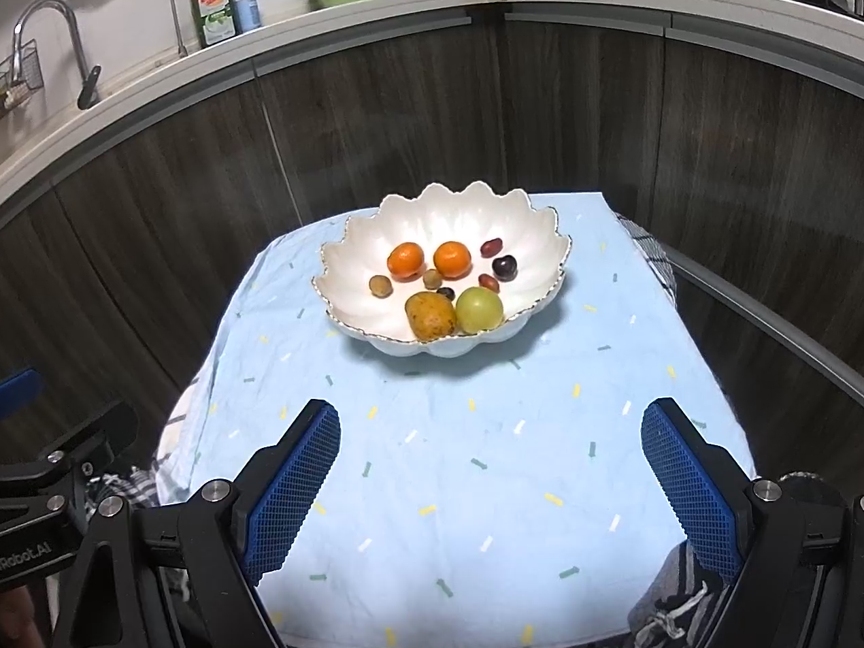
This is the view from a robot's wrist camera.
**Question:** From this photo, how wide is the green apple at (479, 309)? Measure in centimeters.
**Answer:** Edge to edge, the green apple at (479, 309) spans 4.7 cm.

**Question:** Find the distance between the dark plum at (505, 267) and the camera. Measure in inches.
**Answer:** The dark plum at (505, 267) appears at a camera distance of 19.0 in.

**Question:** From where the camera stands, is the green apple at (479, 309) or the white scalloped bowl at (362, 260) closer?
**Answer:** Between the green apple at (479, 309) and the white scalloped bowl at (362, 260), the lens is nearest to the green apple.

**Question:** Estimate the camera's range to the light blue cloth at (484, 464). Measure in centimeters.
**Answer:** The range from the camera to the light blue cloth at (484, 464) is 32.4 cm.

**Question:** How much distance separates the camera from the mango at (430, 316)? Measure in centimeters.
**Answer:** The z-distance from the camera to the mango at (430, 316) is 40.7 cm.

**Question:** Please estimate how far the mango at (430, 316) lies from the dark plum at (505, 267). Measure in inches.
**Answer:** Between the mango at (430, 316) and the dark plum at (505, 267), the distance is 4.7 in.

